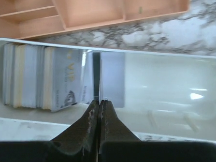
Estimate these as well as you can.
**Determine the distance from the spot at column 149, row 63 to the spot at column 75, row 120. I need it in inches. Format: JSON**
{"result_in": 5.4}

**What's the depth to the spot at column 123, row 35? I need it in inches. Format: JSON**
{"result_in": 12.3}

**What's the distance to the long white plastic tray at column 195, row 130 from the camera position? I need it in inches. Format: JSON**
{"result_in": 11.9}

**How far does the camera sit from the spot at column 149, row 63? I need it in inches. Format: JSON**
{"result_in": 12.4}

